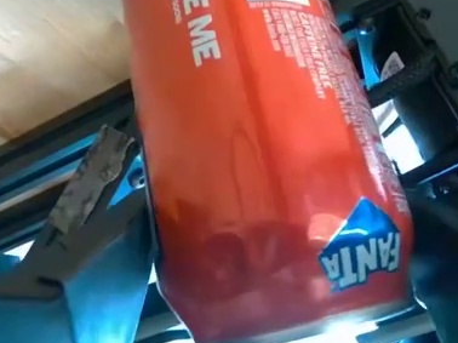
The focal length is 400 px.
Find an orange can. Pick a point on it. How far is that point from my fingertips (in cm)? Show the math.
Where the fingertips would meet: at (290, 210), depth ≈ 10.9 cm
Orange can: at (264, 131), depth ≈ 8.2 cm
Ahead = object depth - fingertip depth = 8.2 - 10.9 = -2.7 cm
Right of the fingertips ≈ -0.8 cm
Down from the fingertips ≈ -2.1 cm
Distance = sqrt(ahead^2 + right^2 + down^2) = sqrt((-2.7)^2 + (-0.8)^2 + (-2.1)^2) = 3.5 cm
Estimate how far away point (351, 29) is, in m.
0.168
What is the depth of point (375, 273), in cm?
7.9
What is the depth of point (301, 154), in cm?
8.1
